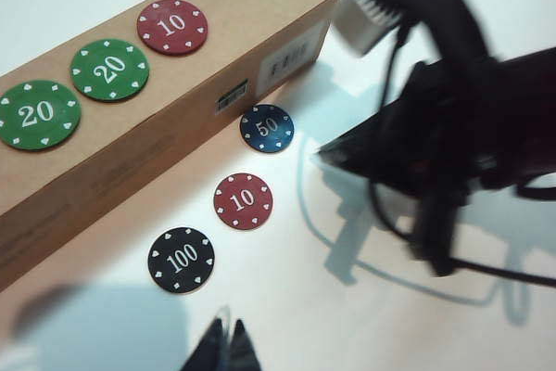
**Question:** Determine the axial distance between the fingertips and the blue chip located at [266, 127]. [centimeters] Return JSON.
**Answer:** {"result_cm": 20.8}

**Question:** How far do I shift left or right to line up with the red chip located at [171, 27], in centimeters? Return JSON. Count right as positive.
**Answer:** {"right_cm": -4.5}

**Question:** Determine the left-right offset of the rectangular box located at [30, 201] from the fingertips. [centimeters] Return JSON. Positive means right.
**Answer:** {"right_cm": -9.8}

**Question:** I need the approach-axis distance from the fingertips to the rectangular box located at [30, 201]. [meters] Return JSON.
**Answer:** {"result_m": 0.093}

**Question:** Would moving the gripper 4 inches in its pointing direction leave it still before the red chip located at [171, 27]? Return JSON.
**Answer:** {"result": true}

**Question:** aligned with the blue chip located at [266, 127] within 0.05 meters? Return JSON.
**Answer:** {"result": true}

